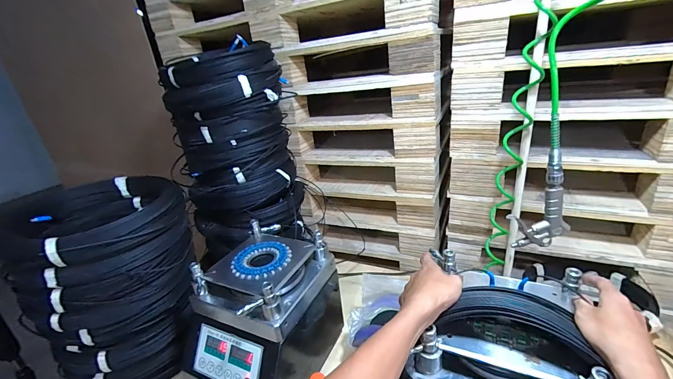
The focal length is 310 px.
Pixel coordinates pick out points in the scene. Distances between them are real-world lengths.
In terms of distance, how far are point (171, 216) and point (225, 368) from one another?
1.030ft

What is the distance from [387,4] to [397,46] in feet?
0.35

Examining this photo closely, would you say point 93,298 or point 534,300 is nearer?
point 534,300

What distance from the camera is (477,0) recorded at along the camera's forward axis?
0.73 m

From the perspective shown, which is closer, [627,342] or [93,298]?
[627,342]

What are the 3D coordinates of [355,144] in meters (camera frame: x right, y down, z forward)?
(0.074, -0.172, 1.206)

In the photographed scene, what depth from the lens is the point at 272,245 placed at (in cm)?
68.0

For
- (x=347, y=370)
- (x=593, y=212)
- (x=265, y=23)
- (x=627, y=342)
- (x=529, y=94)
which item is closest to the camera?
(x=347, y=370)

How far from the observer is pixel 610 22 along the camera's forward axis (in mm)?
1009

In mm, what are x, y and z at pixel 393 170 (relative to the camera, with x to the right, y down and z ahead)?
(181, -61, 999)

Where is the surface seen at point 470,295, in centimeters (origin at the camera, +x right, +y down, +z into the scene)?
(18.2, 14.4, 42.5)

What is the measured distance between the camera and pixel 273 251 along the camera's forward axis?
2.154 ft

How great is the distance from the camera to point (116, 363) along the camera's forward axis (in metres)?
0.65

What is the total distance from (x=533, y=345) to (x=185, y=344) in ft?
2.06

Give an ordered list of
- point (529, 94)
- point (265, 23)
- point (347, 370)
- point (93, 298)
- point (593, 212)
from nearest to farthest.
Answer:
point (347, 370) → point (93, 298) → point (529, 94) → point (593, 212) → point (265, 23)

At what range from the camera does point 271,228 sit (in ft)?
2.49

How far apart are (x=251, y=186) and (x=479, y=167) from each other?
643mm

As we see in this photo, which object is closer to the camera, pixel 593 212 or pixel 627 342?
pixel 627 342

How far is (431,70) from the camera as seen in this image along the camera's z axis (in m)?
0.84

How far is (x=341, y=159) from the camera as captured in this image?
3.509ft

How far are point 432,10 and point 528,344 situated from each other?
76.2cm

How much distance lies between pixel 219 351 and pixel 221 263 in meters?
0.16

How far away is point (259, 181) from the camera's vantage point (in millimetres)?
907
